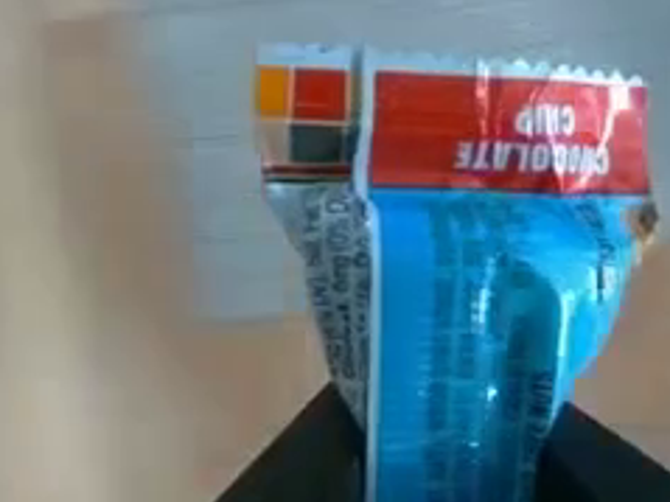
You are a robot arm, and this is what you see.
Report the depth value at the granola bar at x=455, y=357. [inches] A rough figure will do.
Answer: 3 inches
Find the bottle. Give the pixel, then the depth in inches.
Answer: I don't see the bottle anywhere in the frame.
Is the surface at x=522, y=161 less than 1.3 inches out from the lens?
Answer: no
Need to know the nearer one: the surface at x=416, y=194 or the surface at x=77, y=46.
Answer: the surface at x=416, y=194
